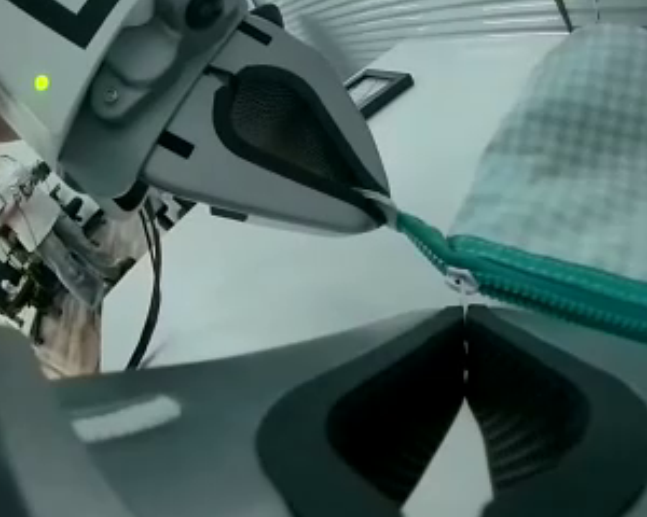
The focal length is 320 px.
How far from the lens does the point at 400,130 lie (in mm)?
315

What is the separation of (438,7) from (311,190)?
462 millimetres

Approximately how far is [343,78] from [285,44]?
78.2cm

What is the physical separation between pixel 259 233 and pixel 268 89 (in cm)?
20.7

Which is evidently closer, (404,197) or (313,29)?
(404,197)

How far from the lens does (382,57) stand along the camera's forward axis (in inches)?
19.06

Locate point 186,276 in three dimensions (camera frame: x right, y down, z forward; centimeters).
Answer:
(-14.8, 2.4, 38.6)

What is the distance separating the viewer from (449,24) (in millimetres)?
401

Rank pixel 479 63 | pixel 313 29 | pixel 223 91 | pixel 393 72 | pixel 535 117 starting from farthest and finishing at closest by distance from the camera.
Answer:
1. pixel 313 29
2. pixel 393 72
3. pixel 479 63
4. pixel 535 117
5. pixel 223 91

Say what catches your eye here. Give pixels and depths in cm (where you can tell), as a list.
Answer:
- teal zipper [604, 296]
- checked pouch [613, 143]: 13.1 cm

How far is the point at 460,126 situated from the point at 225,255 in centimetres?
26.9

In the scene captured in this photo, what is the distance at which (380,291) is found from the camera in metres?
0.221

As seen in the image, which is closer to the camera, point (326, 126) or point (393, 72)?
point (326, 126)

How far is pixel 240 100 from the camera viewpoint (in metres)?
0.152

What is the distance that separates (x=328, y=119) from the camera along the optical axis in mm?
153

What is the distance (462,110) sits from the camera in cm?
27.4

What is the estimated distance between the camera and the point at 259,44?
14.2 centimetres

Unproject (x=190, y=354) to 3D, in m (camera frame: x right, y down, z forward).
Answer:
(-0.113, 0.083, 0.304)
